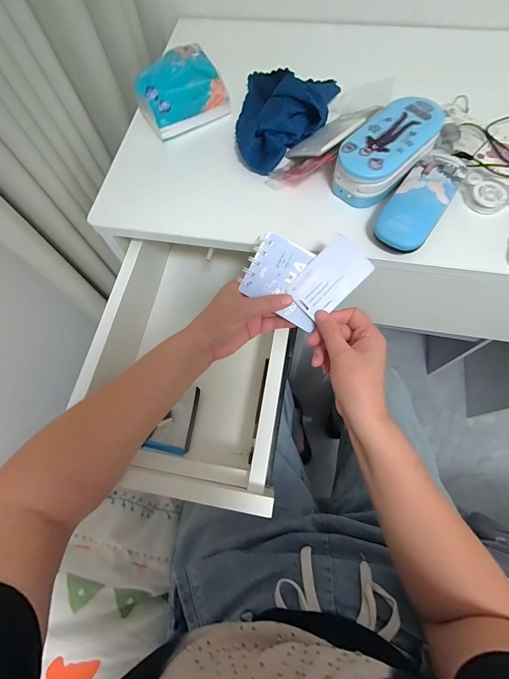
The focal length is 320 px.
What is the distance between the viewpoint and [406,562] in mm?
315

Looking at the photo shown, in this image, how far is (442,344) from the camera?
107.0cm

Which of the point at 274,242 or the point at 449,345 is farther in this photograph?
the point at 449,345

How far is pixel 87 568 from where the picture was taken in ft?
1.45

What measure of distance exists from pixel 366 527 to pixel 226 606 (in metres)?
0.20

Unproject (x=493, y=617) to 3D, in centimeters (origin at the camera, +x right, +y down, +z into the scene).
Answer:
(20.1, 23.3, 26.6)

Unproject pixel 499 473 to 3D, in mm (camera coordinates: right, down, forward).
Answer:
(754, 411, 975)

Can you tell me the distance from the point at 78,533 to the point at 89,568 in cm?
5.1

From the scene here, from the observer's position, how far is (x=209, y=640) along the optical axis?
0.822 ft

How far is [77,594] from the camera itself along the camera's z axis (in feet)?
1.41

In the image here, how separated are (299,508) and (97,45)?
2.469 feet

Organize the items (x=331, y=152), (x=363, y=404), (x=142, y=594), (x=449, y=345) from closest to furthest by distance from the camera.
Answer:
1. (x=363, y=404)
2. (x=331, y=152)
3. (x=142, y=594)
4. (x=449, y=345)

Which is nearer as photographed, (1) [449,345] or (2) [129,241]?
(2) [129,241]

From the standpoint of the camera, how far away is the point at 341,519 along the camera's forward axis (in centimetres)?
43.0

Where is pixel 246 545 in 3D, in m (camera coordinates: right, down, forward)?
(-0.010, 0.265, 0.408)

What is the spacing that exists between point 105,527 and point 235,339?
1.159 ft

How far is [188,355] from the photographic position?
0.34 m

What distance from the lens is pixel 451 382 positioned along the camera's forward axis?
1076 mm

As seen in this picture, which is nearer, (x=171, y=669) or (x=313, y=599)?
(x=171, y=669)

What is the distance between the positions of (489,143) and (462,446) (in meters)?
0.91

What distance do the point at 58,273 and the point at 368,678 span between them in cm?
71.1

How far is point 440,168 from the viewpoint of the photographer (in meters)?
0.39

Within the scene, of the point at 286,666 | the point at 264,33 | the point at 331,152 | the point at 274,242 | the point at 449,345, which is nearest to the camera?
the point at 286,666
